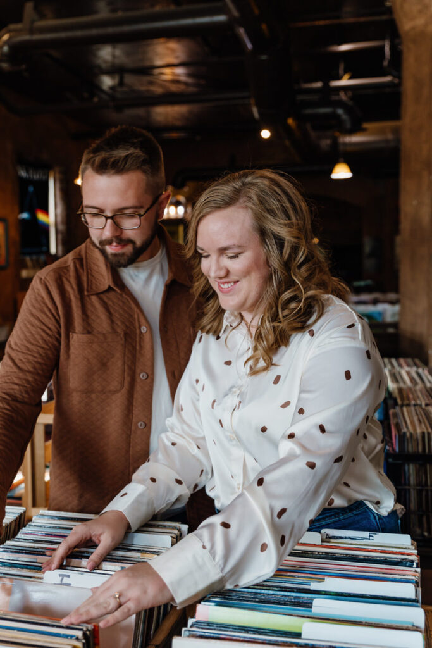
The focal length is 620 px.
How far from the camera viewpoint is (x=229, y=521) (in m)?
1.08

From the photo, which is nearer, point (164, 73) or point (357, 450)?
point (357, 450)

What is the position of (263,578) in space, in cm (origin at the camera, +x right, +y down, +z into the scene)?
(8, 43, 106)

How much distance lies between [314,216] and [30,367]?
90 cm

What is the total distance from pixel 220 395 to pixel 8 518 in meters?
0.56

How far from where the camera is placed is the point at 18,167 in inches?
431

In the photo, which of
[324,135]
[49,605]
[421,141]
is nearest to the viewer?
[49,605]

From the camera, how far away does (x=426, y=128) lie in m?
4.65

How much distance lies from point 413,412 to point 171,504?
4.59 feet

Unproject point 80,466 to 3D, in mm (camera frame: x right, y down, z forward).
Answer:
(-419, 440, 1906)

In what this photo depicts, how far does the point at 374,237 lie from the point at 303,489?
14.3 meters

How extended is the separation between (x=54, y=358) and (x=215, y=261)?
0.69 meters

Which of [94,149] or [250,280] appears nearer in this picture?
[250,280]

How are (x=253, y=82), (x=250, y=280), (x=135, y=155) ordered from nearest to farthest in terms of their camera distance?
(x=250, y=280) → (x=135, y=155) → (x=253, y=82)

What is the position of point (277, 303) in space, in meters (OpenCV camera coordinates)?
(0.14, -0.05, 1.44)

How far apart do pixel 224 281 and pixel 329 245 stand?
1.94 ft

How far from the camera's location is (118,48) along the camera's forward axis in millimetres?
8539

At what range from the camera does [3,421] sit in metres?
1.66

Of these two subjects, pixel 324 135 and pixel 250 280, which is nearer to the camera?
pixel 250 280

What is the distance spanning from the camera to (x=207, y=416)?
60.8 inches

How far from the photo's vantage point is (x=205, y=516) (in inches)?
74.8

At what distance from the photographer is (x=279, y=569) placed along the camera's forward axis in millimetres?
1136

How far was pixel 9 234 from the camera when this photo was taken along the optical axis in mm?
10555
